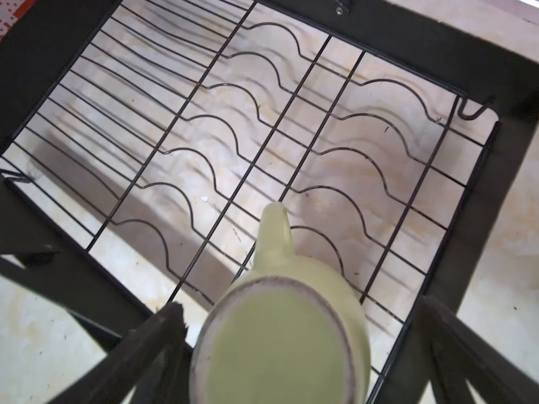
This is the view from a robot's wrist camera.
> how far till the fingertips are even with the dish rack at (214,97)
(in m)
The approach-axis offset between the TCP and the dish rack at (214,97) is 0.192 metres.
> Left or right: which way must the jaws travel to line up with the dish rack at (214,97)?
Relative to the gripper, the dish rack at (214,97) is on the left.
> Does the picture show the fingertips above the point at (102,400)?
Yes.
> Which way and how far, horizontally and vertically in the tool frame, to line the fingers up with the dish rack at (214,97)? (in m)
To center the dish rack at (214,97) on the tool axis, the gripper moves 0.086 metres left and 0.051 metres up.
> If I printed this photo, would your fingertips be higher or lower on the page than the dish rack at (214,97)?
The fingertips are lower in the photo.
